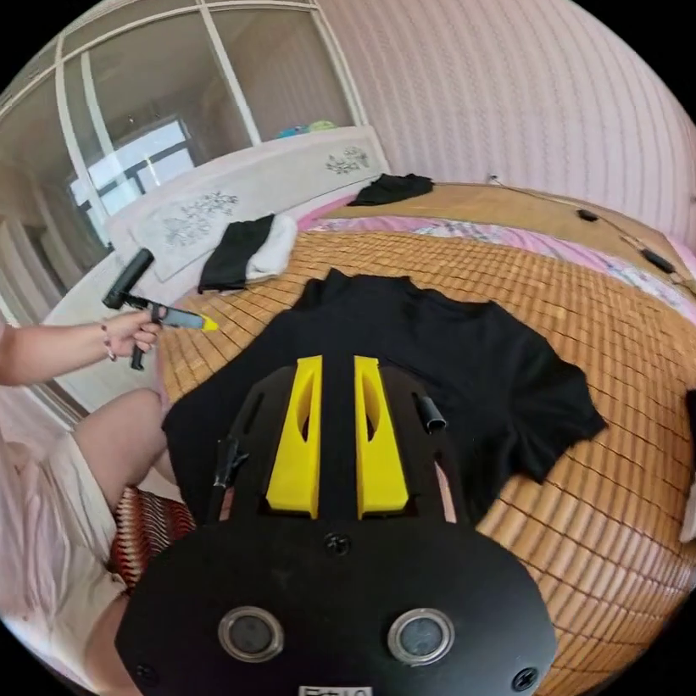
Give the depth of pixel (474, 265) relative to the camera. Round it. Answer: Roughly 51 cm from the viewpoint.
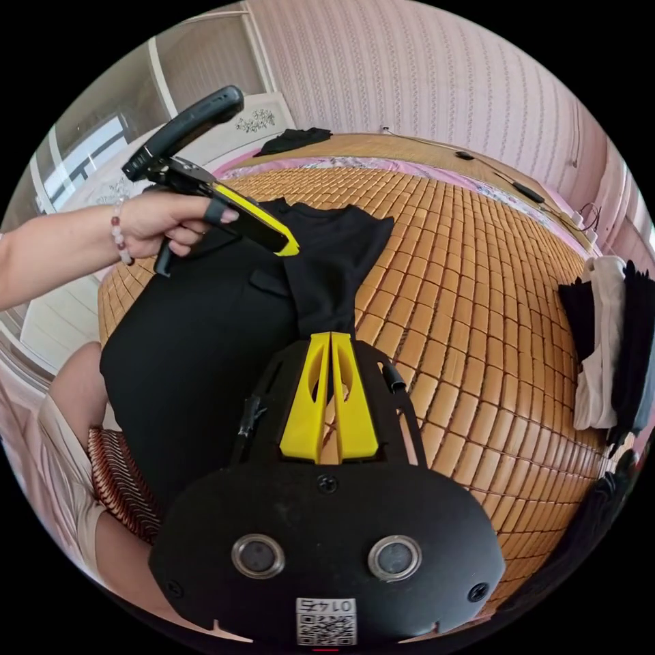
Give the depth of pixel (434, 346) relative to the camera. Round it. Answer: Roughly 18 cm from the viewpoint.
